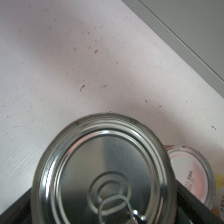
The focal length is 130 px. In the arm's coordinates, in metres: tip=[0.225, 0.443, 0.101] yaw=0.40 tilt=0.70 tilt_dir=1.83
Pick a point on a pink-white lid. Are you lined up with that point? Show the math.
Pink-white lid: at (189, 170)
Going straight down, the gripper lands at: (105, 183)
Gap right in the image ≈ 0.083 m
Gap up in the image ≈ 0.003 m
Image right, in the arm's axes = (cos(yaw), sin(yaw)) = (cos(0.40), sin(0.40)) = (0.921, 0.389)
Image up, in the arm's axes = (-sin(yaw), cos(yaw)) = (-0.389, 0.921)
Move = gap right * image right + gap up * image up = 0.083 * (0.921, 0.389) + 0.003 * (-0.389, 0.921) = (0.075, 0.035) m
Goal = tip + move = (0.225, 0.443) + (0.075, 0.035) = (0.300, 0.478) m
Distance to move = sqrt(0.075^2 + 0.035^2) = 0.083 m
Lined up (within 0.02 m)? 0.083 >= 0.02, so no
